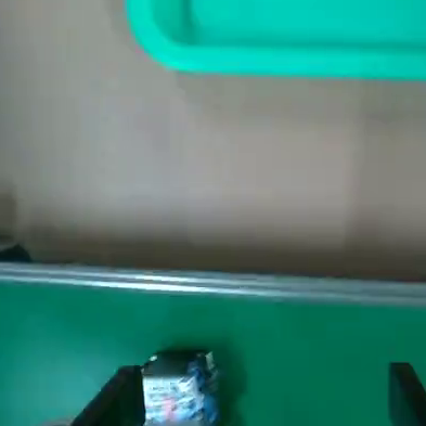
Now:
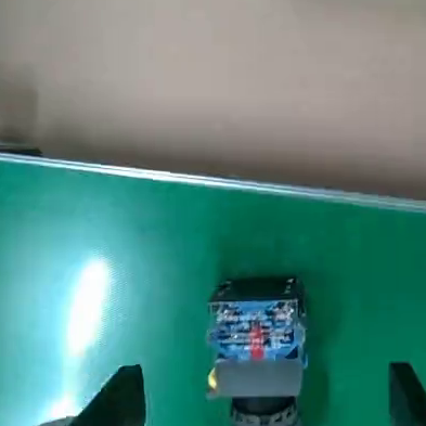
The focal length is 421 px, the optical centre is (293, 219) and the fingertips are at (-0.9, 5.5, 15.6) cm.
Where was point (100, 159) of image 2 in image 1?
[69, 254]
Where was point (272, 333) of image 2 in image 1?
[178, 401]
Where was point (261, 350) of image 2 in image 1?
[173, 413]
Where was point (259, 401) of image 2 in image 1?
out of view
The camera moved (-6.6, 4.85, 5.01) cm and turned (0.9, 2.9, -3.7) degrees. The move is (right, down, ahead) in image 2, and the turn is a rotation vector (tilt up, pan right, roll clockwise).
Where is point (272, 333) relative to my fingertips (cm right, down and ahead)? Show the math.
In image 1: (178, 401)
Lens distortion: small
Corrected for the turn = (178, 401) rotated by (-0.9, -2.9, 3.7) degrees = (142, 403)
Parallax in x = 142 - 272 = -130 px
Pixels from centre = 142 - 293 = -151 px
Depth = (focal length × move right - pixels from centre × move ahead) / parallax = (421 × (-6.6) - (-151) × 5.01) / (-130) = (-2778.6 - (-756.51)) / (-130) = -2022.09 / (-130) = 15.6 cm
Right of the camera = (x - centre x) × depth / focal length = (272 - 293) × 15.6 / 421 = -0.8 cm
Down from the camera = (y - centre y) × depth / focal length = (333 - 219) × 15.6 / 421 = 4.2 cm
From the fingertips = (right, down, depth) - fingertips = (-0.8, 4.2, 15.6) - (-0.9, 5.5, 15.6) = (0.1, -1.3, 0.0) cm
Between the fingers? maybe
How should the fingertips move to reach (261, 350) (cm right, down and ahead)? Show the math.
In image 1: (173, 413)
Lens distortion: small
Corrected for the turn = (173, 413) rotated by (-0.9, -2.9, 3.7) degrees = (136, 415)
Parallax in x = 136 - 261 = -125 px
Pixels from centre = 136 - 293 = -157 px
Depth = (focal length × move right - pixels from centre × move ahead) / parallax = (421 × (-6.6) - (-157) × 5.01) / (-125) = (-2778.6 - (-786.57)) / (-125) = -1992.03 / (-125) = 15.9 cm
Right of the camera = (x - centre x) × depth / focal length = (261 - 293) × 15.9 / 421 = -1.2 cm
Down from the camera = (y - centre y) × depth / focal length = (350 - 219) × 15.9 / 421 = 4.9 cm
From the fingertips = (right, down, depth) - fingertips = (-1.2, 4.9, 15.9) - (-0.9, 5.5, 15.6) = (-0.3, -0.6, 0.3) cm
Between the fingers? yes
